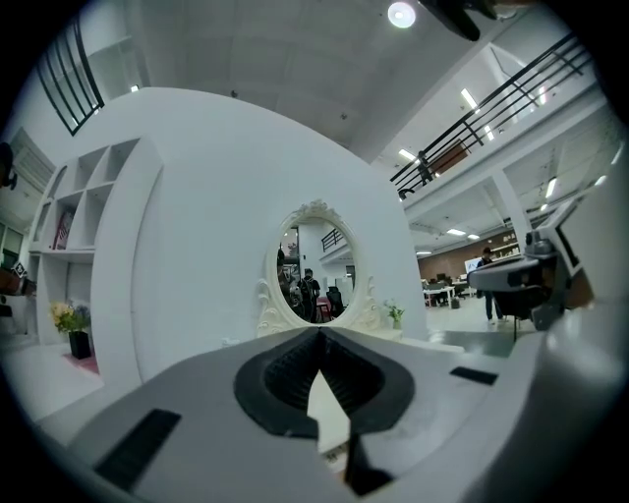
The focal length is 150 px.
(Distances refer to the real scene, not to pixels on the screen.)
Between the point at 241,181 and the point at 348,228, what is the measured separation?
2.272ft

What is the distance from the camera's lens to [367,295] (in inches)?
31.16

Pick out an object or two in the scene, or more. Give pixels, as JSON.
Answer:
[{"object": "oval mirror", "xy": [315, 275]}]

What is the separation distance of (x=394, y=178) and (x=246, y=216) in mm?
4392

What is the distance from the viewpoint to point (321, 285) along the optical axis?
0.767 metres

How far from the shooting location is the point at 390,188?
1287mm

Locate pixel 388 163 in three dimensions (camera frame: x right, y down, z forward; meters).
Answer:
(2.739, -3.386, 4.802)

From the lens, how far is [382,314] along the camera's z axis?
0.789 meters

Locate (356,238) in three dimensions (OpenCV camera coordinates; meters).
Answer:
(0.237, -0.084, 0.864)

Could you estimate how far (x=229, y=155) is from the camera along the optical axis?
77.4cm

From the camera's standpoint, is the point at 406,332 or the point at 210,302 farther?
the point at 406,332

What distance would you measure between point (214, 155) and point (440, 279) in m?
6.638

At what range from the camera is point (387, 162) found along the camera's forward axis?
4.769 meters

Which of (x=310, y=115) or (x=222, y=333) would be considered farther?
(x=310, y=115)

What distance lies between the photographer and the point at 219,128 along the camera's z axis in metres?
0.804

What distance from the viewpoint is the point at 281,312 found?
0.614 metres

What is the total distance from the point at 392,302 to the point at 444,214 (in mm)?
3900
